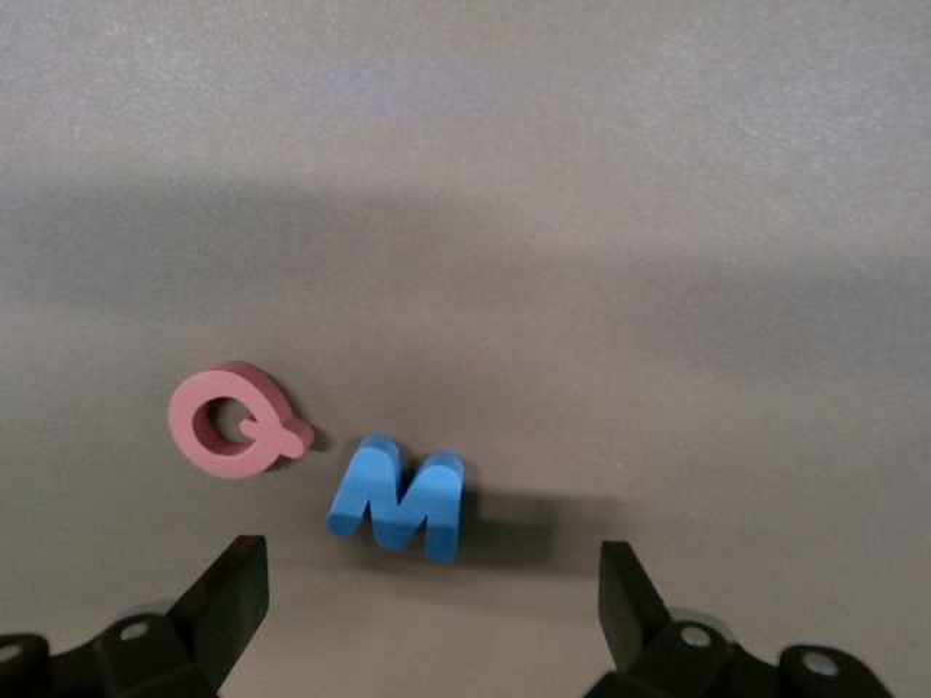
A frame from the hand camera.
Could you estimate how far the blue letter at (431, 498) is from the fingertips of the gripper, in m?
0.024m

